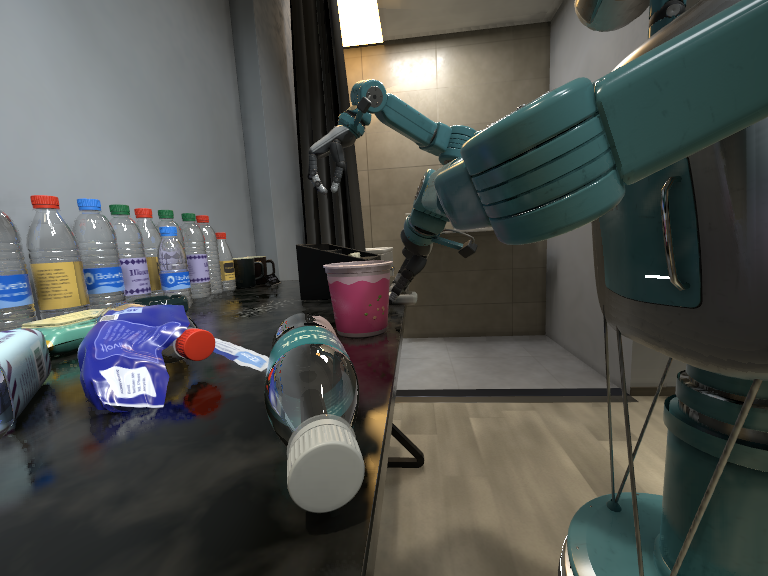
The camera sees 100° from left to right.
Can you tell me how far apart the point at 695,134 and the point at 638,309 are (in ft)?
1.167

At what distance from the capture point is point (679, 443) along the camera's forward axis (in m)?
0.516

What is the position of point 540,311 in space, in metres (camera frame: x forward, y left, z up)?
(2.802, -1.362, -0.205)

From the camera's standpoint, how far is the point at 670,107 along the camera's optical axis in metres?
0.199

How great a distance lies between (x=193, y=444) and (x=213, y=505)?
66 millimetres

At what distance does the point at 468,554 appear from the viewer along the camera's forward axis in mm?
901

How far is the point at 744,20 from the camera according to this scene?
186 mm

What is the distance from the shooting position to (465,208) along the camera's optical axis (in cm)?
29.9

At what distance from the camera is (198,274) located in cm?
85.7

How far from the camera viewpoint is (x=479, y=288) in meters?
2.824

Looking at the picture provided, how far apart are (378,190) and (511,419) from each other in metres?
2.035

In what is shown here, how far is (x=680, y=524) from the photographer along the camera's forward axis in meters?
0.522

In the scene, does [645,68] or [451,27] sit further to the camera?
[451,27]

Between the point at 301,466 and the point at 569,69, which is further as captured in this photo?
the point at 569,69

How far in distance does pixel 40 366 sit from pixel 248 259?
78.1 centimetres

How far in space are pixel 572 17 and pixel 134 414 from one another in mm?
3066

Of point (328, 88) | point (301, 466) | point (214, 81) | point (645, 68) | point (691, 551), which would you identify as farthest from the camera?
point (328, 88)

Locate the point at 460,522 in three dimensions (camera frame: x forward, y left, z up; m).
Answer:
(1.004, -0.239, -0.731)

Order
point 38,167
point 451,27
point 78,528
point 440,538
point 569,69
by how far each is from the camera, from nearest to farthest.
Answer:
point 78,528 < point 38,167 < point 440,538 < point 569,69 < point 451,27

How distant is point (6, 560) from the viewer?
13.6 centimetres

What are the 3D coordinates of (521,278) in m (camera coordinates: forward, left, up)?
(2.778, -1.186, 0.082)

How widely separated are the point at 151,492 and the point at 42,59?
32.85 inches

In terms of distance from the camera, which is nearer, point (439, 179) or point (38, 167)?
point (439, 179)
